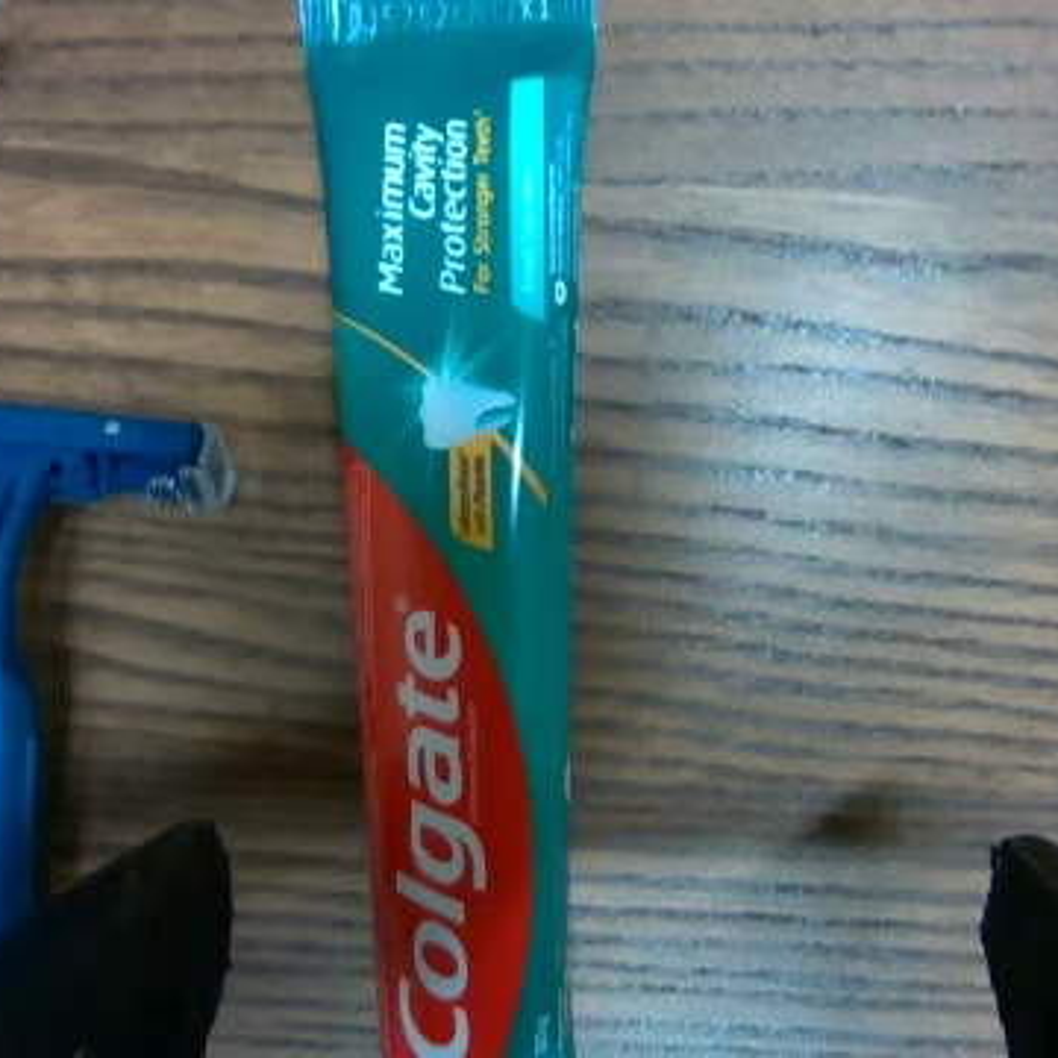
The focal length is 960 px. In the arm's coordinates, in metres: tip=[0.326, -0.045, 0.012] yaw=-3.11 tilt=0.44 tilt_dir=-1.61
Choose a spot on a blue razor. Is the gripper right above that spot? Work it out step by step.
Blue razor: pixel (16, 456)
Spot straight below the gripper: (604, 802)
Offset right in the image ≈ -0.065 m
Offset up in the image ≈ 0.042 m
Image right, in the arm's axes = (cos(yaw), sin(yaw)) = (cos(-3.11), sin(-3.11)) = (-1.000, -0.032)
Image up, in the arm's axes = (-sin(yaw), cos(yaw)) = (0.032, -1.000)
Move = offset right · image right + offset up · image up = -0.065 · (-1.000, -0.032) + 0.042 · (0.032, -1.000) = (0.066, -0.040) m
Goal = tip + move = (0.326, -0.045) + (0.066, -0.040) = (0.392, -0.085) m
Distance to move = √(0.066² + (-0.040)²) = 0.077 m
Lined up (within 0.02 m)? 0.077 ≥ 0.02, so no
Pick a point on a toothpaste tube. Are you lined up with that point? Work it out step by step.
Toothpaste tube: pixel (448, 77)
Spot straight below the gripper: (604, 802)
Offset right in the image ≈ -0.017 m
Offset up in the image ≈ 0.084 m
Image right, in the arm's axes = (cos(yaw), sin(yaw)) = (cos(-3.11), sin(-3.11)) = (-1.000, -0.032)
Image up, in the arm's axes = (-sin(yaw), cos(yaw)) = (0.032, -1.000)
Move = offset right · image right + offset up · image up = -0.017 · (-1.000, -0.032) + 0.084 · (0.032, -1.000) = (0.020, -0.083) m
Goal = tip + move = (0.326, -0.045) + (0.020, -0.083) = (0.346, -0.128) m
Distance to move = √(0.020² + (-0.083)²) = 0.085 m
Lined up (within 0.02 m)? 0.085 ≥ 0.02, so no
